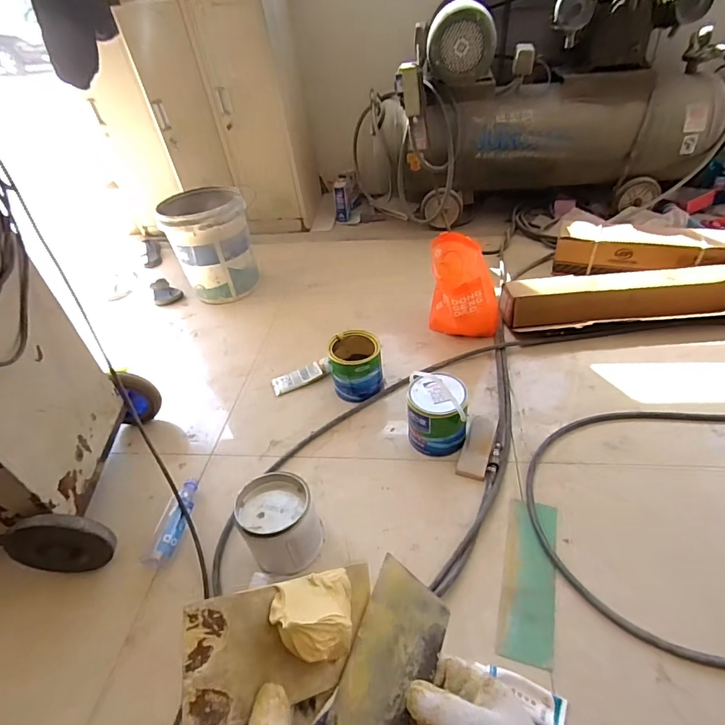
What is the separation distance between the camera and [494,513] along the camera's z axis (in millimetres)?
984

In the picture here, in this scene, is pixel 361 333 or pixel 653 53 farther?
pixel 653 53

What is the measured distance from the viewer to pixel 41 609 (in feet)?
3.099

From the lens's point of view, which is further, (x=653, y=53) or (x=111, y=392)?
(x=653, y=53)

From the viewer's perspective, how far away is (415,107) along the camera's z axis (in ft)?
5.902

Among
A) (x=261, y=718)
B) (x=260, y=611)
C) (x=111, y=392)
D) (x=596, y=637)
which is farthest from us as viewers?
(x=111, y=392)

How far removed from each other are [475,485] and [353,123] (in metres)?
2.041

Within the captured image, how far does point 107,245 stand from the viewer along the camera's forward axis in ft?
7.290

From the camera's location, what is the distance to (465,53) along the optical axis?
166.6 cm

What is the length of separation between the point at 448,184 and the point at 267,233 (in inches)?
36.71

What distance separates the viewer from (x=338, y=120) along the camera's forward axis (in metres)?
2.353

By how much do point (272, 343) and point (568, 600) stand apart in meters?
1.149

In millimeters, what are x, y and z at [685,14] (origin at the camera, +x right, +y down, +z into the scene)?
(1161, -1246, 1558)

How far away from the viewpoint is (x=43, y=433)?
92.7 cm

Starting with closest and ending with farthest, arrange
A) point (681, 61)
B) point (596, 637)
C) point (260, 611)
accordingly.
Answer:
1. point (260, 611)
2. point (596, 637)
3. point (681, 61)

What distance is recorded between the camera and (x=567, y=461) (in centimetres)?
108.1

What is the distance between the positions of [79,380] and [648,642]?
1290 mm

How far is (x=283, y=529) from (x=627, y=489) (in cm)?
84.1

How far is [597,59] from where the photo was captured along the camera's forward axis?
1.709 m

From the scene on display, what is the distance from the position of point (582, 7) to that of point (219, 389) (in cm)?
181.7

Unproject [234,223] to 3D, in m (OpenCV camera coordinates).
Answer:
(-0.475, -0.517, 1.684)

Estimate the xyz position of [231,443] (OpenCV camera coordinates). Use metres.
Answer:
(-0.365, 0.227, 1.245)

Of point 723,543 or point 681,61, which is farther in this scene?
point 681,61
